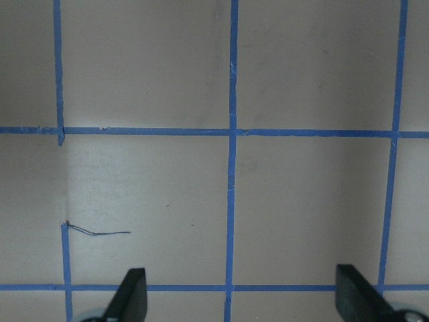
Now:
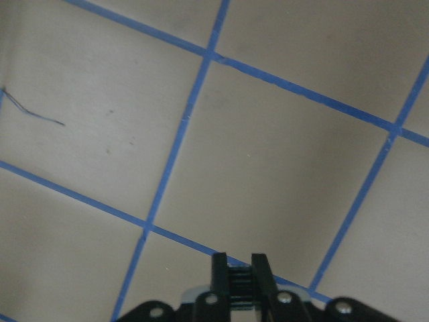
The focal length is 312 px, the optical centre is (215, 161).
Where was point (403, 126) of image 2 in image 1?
[399, 130]
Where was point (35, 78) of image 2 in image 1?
[93, 204]
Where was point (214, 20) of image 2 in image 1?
[228, 105]
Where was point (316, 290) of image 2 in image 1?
[384, 284]
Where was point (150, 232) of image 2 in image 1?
[232, 292]
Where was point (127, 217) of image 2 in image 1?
[210, 288]
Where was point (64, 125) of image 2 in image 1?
[130, 232]
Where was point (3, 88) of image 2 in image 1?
[67, 222]
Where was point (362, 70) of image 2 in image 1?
[353, 101]
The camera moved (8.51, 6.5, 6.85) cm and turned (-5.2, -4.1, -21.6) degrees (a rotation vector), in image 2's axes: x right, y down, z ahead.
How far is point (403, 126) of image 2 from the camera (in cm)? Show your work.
In image 1: (399, 130)
Lens distortion: small
With the camera's turn undone = (399, 130) rotated by (5.2, 4.1, 21.6) degrees = (434, 178)
Parallax in y = 178 − 126 = 52 px
Pixels from centre = 178 − 161 = 17 px
Depth = (focal length × move down − pixels from centre × move ahead) ÷ parallax = (312 × 6.5 − 17 × 6.85) ÷ 52 = (2028 − 116.45) ÷ 52 = 1911.55 ÷ 52 = 36.8 cm
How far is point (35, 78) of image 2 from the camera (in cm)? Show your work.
In image 1: (93, 204)
Lens distortion: small
With the camera's turn undone = (93, 204) rotated by (5.2, 4.1, 21.6) degrees = (116, 133)
Parallax in x = 116 − 35 = 81 px
Pixels from centre = 116 − 215 = -99 px
Depth = (focal length × move right − pixels from centre × move ahead) ÷ parallax = (312 × 8.51 − (-99) × 6.85) ÷ 81 = (2655.12 − (-678.15)) ÷ 81 = 3333.27 ÷ 81 = 41.2 cm
